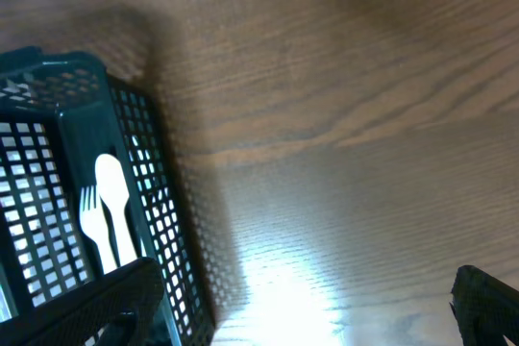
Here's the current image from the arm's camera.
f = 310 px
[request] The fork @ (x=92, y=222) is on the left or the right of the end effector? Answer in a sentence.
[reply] Relative to the end effector, the fork @ (x=92, y=222) falls on the left.
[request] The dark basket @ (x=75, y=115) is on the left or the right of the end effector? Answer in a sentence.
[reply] Relative to the end effector, the dark basket @ (x=75, y=115) falls on the left.
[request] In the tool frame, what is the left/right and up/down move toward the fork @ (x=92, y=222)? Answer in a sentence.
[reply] In the gripper frame, pointing the fingers straight at the fork @ (x=92, y=222) calls for a shift of 21.3 centimetres to the left and 10.3 centimetres down.
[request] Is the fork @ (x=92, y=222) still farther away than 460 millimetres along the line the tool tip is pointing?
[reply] no
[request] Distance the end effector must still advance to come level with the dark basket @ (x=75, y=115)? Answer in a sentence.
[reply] Counting only the direction the gripper points, the dark basket @ (x=75, y=115) is ahead of the jaw tips by 22.8 centimetres.
